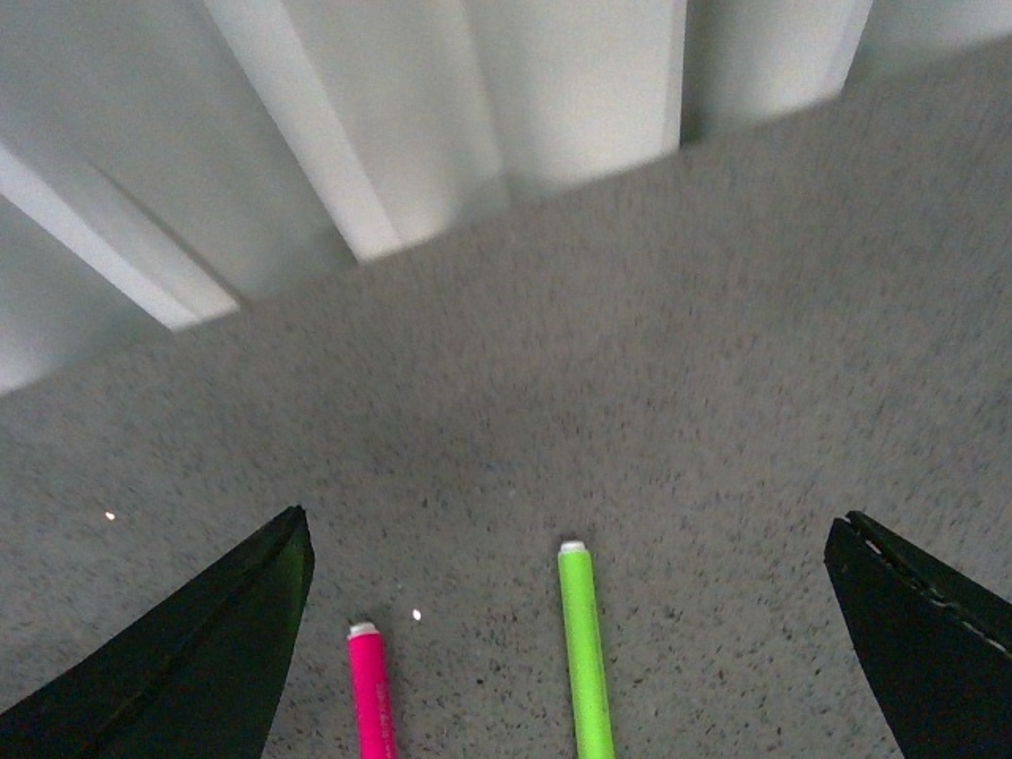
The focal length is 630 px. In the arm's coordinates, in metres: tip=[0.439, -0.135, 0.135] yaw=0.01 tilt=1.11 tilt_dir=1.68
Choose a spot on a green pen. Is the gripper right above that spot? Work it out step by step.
Green pen: pixel (589, 687)
Spot straight below the gripper: (621, 702)
Gap right in the image ≈ -0.014 m
Gap up in the image ≈ 0.005 m
Image right, in the arm's axes = (cos(yaw), sin(yaw)) = (cos(0.01), sin(0.01)) = (1.000, 0.010)
Image up, in the arm's axes = (-sin(yaw), cos(yaw)) = (-0.010, 1.000)
Move = gap right * image right + gap up * image up = -0.014 * (1.000, 0.010) + 0.005 * (-0.010, 1.000) = (-0.014, 0.005) m
Goal = tip + move = (0.439, -0.135) + (-0.014, 0.005) = (0.425, -0.130) m
Distance to move = sqrt((-0.014)^2 + 0.005^2) = 0.015 m
Lined up (within 0.02 m)? 0.015 < 0.02, so yes
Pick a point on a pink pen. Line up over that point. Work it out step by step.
Pink pen: pixel (381, 736)
Spot straight below the gripper: (621, 702)
Gap right in the image ≈ -0.108 m
Gap up in the image ≈ -0.014 m
Image right, in the arm's axes = (cos(yaw), sin(yaw)) = (cos(0.01), sin(0.01)) = (1.000, 0.010)
Image up, in the arm's axes = (-sin(yaw), cos(yaw)) = (-0.010, 1.000)
Move = gap right * image right + gap up * image up = -0.108 * (1.000, 0.010) + (-0.014) * (-0.010, 1.000) = (-0.108, -0.015) m
Goal = tip + move = (0.439, -0.135) + (-0.108, -0.015) = (0.331, -0.150) m
Distance to move = sqrt((-0.108)^2 + (-0.015)^2) = 0.109 m
Lined up before moving (within 0.02 m)? 0.109 >= 0.02, so no
